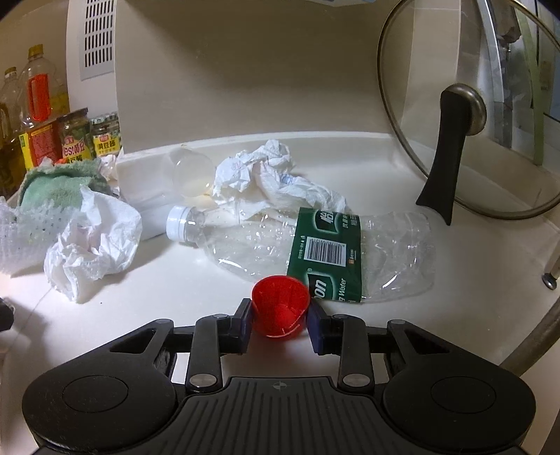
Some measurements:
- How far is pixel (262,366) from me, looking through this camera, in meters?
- 0.142m.
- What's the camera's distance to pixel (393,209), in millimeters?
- 306mm.
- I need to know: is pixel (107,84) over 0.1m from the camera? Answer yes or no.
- Yes.
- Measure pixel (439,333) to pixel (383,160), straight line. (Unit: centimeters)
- 35.5cm.
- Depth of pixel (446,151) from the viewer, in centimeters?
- 24.6cm.
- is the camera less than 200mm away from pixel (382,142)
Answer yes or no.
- No.
